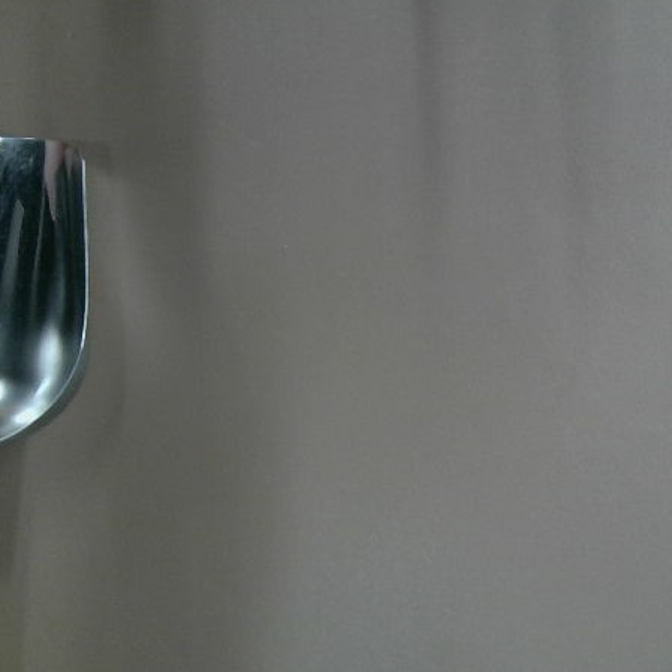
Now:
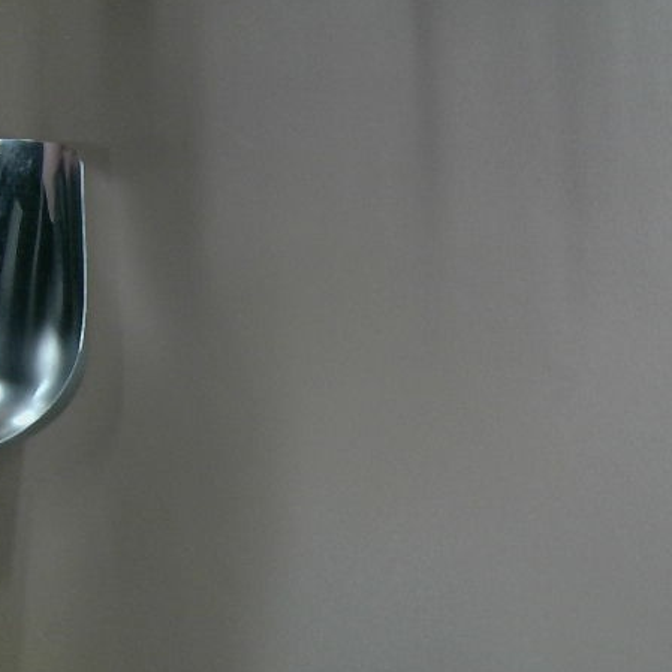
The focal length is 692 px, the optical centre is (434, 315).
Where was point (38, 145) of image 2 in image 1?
[39, 144]
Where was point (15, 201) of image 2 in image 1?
[17, 199]
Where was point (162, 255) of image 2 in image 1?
[164, 253]
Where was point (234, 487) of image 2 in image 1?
[235, 485]
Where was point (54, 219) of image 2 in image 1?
[56, 217]
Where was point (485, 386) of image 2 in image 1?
[487, 385]
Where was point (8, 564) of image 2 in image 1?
[9, 563]
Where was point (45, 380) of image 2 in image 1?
[47, 378]
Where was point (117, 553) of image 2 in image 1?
[118, 551]
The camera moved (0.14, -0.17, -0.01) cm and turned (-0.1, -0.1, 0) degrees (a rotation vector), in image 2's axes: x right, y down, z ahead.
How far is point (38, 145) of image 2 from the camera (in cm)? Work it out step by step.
Same point in image 1: (39, 144)
Lens distortion: small
Without the rotation = (39, 144) rotated by (0.1, 0.1, 0) degrees = (40, 143)
Parallax in x = 40 - 38 = 2 px, too small to triangulate
Depth by eye ≈ 32.8 cm
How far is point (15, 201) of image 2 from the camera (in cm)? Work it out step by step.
Same point in image 1: (17, 199)
Lens distortion: small
Without the rotation = (17, 199) rotated by (0.1, 0.1, 0) degrees = (19, 198)
Parallax in x = 19 - 15 = 4 px, too small to triangulate
Depth by eye ≈ 32.0 cm
